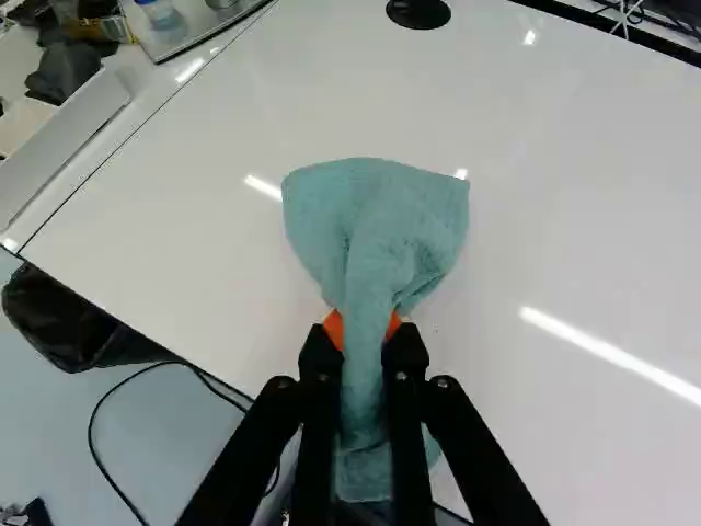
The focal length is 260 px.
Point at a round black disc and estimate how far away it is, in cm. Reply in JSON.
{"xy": [420, 12], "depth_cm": 34.8}
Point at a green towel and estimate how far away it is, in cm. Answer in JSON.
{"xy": [377, 226], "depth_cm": 17.0}
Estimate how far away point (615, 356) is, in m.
0.197
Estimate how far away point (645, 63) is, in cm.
32.0
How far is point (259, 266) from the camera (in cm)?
22.2
